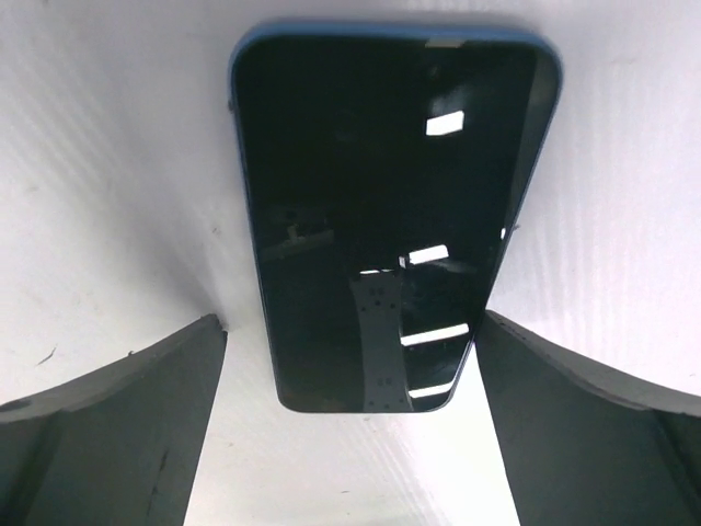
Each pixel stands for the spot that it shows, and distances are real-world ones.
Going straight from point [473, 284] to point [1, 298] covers 16.0cm.
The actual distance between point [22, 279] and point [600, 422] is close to 16.8cm.
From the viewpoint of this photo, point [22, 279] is 14.1cm away.
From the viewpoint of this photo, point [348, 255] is 12.7cm away.
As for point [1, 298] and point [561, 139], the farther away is point [1, 298].
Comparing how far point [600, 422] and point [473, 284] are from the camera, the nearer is point [600, 422].
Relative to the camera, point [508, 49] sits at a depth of 9.2cm.
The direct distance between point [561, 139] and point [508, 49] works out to 3.3cm.
